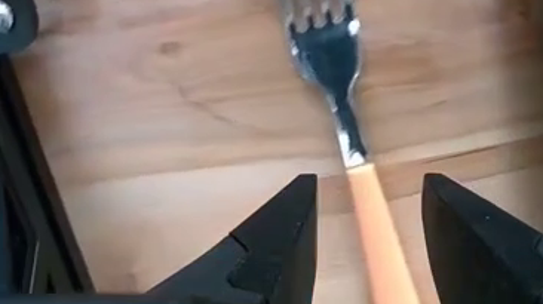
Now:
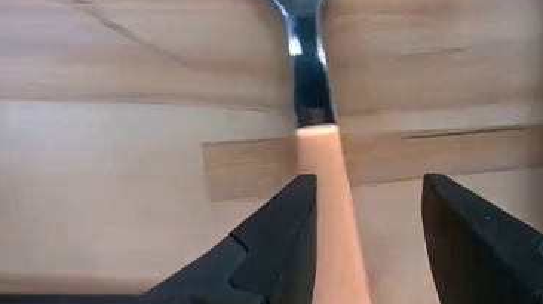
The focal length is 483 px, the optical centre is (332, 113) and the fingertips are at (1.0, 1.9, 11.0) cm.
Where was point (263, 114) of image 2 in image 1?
[322, 161]
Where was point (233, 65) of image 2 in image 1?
[300, 132]
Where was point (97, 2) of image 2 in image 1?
[209, 103]
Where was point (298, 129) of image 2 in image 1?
[347, 168]
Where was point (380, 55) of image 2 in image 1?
[395, 112]
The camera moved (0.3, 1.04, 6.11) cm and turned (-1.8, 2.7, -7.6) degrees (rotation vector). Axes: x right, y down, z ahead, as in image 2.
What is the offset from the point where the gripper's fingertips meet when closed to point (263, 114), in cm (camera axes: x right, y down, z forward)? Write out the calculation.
In image 1: (322, 161)
Lens distortion: small
Without the rotation = (322, 161) rotated by (1.8, -2.7, 7.6) degrees = (294, 143)
Disparity in x = 294 − 263 = 31 px
Pixels from centre = 294 − 332 = -38 px
Depth = (focal length × move right − pixels from centre × move ahead) ÷ disparity = (483 × 0.3 − (-38) × 6.11) ÷ 31 = (144.9 − (-232.18)) ÷ 31 = 377.08 ÷ 31 = 12.2 cm
Right of the camera = (x − centre x) × depth ÷ focal length = (263 − 332) × 12.2 ÷ 483 = -1.7 cm
Down from the camera = (y − centre y) × depth ÷ focal length = (114 − 113) × 12.2 ÷ 483 = 0.0 cm
Offset = (right, down, depth) − fingertips = (-1.7, 0.0, 12.2) − (1.0, 1.9, 11.0) = (-2.7, -1.9, 1.2) cm
Would the fingertips close on that exact spot? no
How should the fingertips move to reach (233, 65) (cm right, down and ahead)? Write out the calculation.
In image 1: (300, 132)
Lens distortion: small
Without the rotation = (300, 132) rotated by (1.8, -2.7, 7.6) degrees = (276, 111)
Disparity in y = 111 − 65 = 46 px
Pixels from centre = 111 − 113 = -2 px
Depth = (focal length × move down − pixels from centre × move ahead) ÷ disparity = (483 × 1.04 − (-2) × 6.11) ÷ 46 = (502.32 − (-12.22)) ÷ 46 = 514.54 ÷ 46 = 11.2 cm
Right of the camera = (x − centre x) × depth ÷ focal length = (233 − 332) × 11.2 ÷ 483 = -2.3 cm
Down from the camera = (y − centre y) × depth ÷ focal length = (65 − 113) × 11.2 ÷ 483 = -1.1 cm
Offset = (right, down, depth) − fingertips = (-2.3, -1.1, 11.2) − (1.0, 1.9, 11.0) = (-3.3, -3.0, 0.2) cm
Would the fingertips close on that exact spot? no
